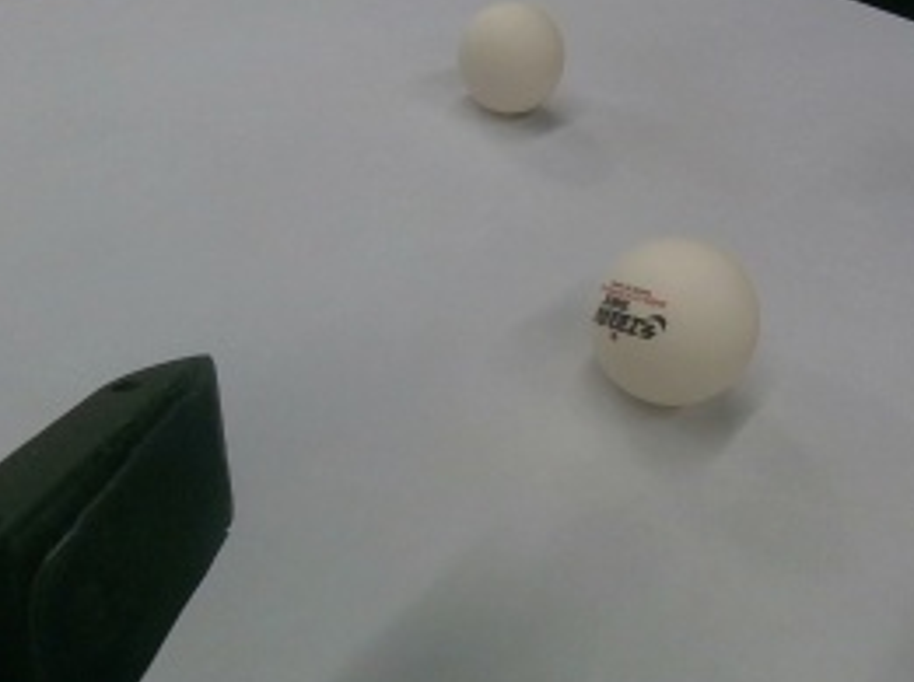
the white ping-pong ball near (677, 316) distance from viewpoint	16.5cm.
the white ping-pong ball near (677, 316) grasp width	3.6cm.
